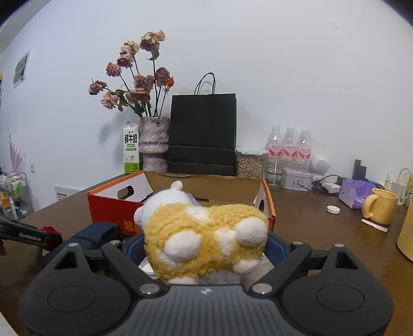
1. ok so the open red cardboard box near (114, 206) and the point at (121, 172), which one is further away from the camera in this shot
the point at (121, 172)
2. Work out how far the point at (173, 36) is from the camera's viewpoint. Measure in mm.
707 mm
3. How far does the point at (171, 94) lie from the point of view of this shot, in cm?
79.1 cm
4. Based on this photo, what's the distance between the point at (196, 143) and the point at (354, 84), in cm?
79.5 cm
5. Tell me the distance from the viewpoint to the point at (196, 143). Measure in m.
0.715 m
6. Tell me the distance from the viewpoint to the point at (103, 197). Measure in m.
0.303 m
